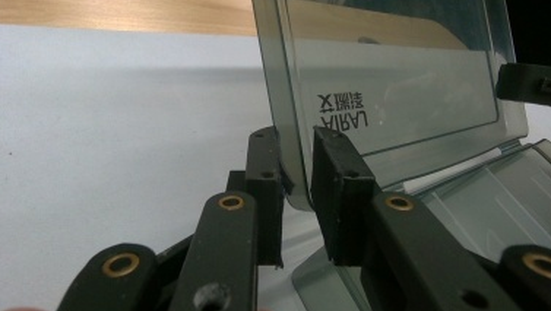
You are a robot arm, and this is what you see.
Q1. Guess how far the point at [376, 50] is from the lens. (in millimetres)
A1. 169 mm

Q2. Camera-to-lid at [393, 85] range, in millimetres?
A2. 171 mm

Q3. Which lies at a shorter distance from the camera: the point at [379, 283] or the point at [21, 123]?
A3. the point at [379, 283]

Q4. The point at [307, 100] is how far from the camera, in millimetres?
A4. 134 mm

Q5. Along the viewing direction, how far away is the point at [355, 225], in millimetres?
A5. 79 mm

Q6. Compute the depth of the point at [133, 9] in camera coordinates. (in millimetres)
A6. 217 mm

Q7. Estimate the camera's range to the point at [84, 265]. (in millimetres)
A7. 96 mm

